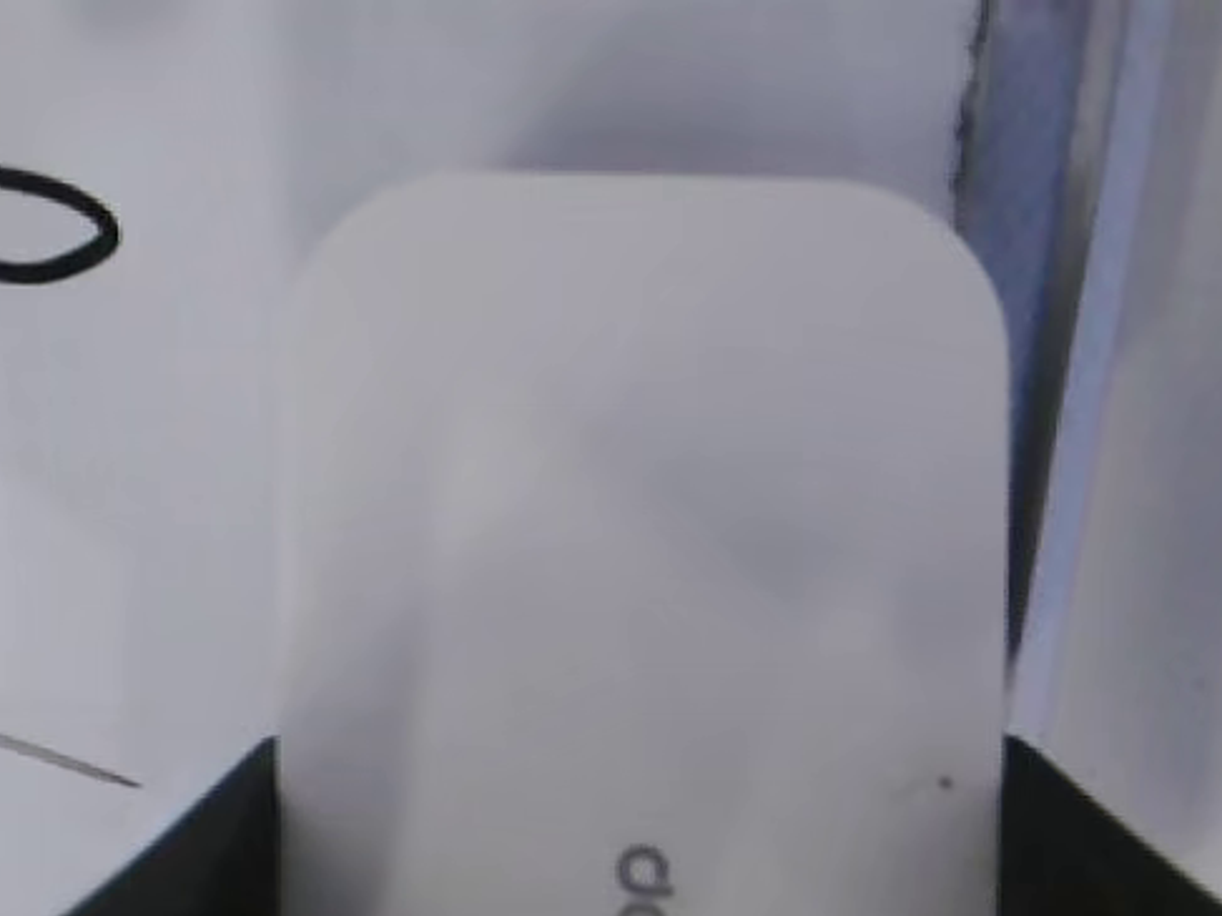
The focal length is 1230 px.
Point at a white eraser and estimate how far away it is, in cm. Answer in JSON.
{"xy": [643, 631], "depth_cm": 10.4}
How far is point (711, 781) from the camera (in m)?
0.10
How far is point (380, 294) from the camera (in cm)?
10.3
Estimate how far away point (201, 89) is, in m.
0.12
